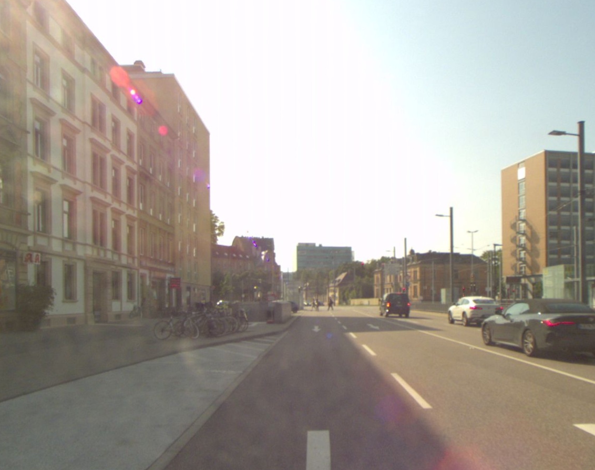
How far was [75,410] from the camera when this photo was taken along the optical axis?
682 centimetres

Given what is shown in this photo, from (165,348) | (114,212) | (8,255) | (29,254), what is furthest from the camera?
(114,212)

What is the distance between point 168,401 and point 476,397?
494cm

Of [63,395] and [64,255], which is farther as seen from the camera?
[64,255]

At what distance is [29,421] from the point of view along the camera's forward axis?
245 inches

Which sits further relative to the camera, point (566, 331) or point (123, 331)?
point (123, 331)

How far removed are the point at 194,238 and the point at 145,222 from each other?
14.2 metres

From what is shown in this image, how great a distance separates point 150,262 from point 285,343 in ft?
79.2

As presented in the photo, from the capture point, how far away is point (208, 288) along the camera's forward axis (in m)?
58.2

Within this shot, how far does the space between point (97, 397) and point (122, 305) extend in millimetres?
26408

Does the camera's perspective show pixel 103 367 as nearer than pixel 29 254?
Yes

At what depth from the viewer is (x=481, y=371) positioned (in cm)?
956

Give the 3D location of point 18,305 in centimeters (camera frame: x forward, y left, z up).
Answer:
(2176, 1274, -326)

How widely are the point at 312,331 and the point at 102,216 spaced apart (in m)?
15.6

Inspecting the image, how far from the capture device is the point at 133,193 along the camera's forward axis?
3601 centimetres

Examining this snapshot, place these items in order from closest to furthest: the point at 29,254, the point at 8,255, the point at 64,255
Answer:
the point at 8,255 → the point at 29,254 → the point at 64,255

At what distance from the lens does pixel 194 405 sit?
23.8 ft

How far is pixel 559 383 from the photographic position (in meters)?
8.13

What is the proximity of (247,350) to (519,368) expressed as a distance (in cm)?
804

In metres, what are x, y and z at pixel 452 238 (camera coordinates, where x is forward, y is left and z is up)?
(40.32, -13.10, -0.49)

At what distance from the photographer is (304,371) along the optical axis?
10635 mm

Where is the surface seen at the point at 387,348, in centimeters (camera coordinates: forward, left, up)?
(1457, -282, -358)

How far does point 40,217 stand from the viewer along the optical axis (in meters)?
24.4
